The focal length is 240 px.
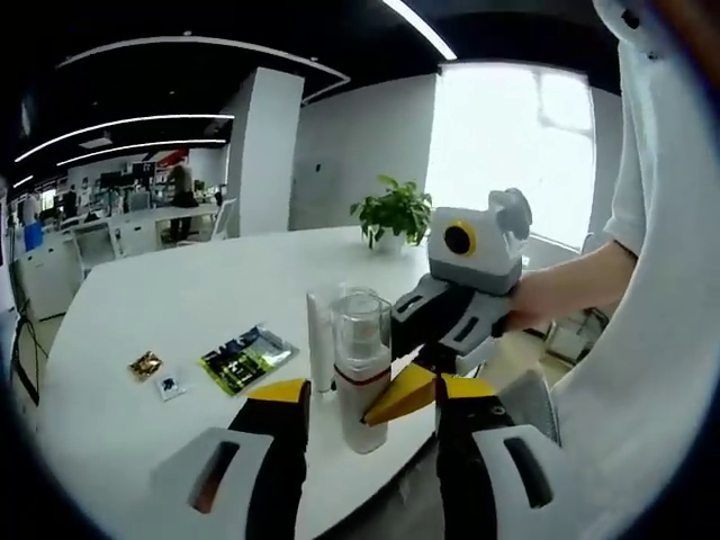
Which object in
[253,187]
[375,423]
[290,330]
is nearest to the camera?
[375,423]

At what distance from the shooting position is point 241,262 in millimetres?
797

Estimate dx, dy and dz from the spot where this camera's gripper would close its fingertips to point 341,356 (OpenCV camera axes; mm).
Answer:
(-10, -2, 4)

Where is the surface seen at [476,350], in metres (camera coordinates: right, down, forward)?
(0.075, 0.054, 0.141)

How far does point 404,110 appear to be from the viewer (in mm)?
2348

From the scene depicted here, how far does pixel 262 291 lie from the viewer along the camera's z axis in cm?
61.3

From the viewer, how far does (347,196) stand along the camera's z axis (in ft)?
10.314

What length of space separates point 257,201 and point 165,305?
255.4 cm

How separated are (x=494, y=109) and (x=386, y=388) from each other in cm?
268.4

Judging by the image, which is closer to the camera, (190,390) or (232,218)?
(190,390)

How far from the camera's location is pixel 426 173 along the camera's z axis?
7.826 ft

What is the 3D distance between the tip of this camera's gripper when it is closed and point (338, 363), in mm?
15

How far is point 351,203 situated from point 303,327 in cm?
283.2

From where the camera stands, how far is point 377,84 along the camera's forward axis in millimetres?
2460

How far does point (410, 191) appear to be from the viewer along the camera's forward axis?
1090 mm

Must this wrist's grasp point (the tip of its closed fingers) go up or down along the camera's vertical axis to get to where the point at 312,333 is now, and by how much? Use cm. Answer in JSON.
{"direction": "down", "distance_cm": 2.2}

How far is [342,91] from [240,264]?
336.1 cm

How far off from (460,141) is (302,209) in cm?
269.1

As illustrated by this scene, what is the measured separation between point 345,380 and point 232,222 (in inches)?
123.59

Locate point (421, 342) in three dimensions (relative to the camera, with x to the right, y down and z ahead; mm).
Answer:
(49, 63, 196)

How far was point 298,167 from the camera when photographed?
12.053 ft

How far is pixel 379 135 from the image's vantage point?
2637 millimetres

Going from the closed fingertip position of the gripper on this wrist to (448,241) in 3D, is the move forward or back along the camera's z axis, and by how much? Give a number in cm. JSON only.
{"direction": "forward", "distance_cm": 5.3}

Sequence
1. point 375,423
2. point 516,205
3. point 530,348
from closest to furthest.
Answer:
point 375,423
point 516,205
point 530,348

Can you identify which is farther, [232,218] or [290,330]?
[232,218]

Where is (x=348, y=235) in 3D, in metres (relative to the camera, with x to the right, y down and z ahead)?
(-0.096, -0.200, 1.391)

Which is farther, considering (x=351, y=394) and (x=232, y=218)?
(x=232, y=218)
